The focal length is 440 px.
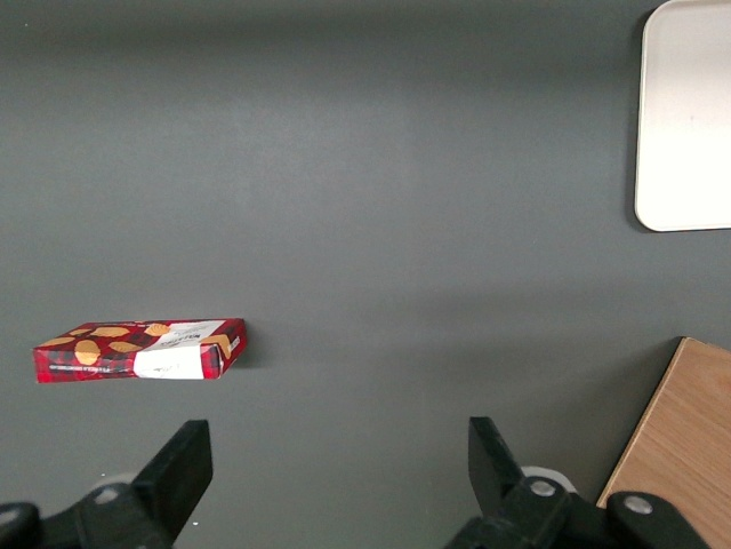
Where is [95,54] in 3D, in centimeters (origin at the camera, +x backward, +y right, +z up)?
(-53.1, -32.9, 27.2)

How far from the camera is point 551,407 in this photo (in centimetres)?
59.1

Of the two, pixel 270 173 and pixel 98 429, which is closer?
pixel 270 173

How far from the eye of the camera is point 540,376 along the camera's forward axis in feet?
1.92

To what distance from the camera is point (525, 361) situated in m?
0.58

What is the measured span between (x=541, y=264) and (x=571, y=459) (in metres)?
0.28

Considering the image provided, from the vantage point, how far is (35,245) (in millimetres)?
566

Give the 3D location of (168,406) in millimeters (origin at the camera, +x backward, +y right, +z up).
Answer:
(-597, -271, -170)

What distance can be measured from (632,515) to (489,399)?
0.53 m

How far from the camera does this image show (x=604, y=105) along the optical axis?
52.9 cm

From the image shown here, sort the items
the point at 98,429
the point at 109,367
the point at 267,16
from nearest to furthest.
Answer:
1. the point at 109,367
2. the point at 267,16
3. the point at 98,429

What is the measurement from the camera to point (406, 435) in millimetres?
601

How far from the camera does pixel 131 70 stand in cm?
53.2

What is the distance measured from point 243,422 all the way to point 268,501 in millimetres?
123

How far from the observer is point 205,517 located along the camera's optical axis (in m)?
0.64

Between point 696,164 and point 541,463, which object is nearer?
point 696,164

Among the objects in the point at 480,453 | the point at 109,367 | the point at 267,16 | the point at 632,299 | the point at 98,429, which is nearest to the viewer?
the point at 480,453

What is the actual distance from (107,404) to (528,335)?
0.57 meters

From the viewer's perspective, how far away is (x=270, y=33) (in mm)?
524

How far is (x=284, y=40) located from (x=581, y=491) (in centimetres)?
72.3

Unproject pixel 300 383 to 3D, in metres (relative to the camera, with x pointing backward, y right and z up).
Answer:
(-0.591, -0.090, -0.137)

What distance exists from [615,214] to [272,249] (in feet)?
1.42

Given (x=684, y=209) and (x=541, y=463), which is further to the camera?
(x=541, y=463)
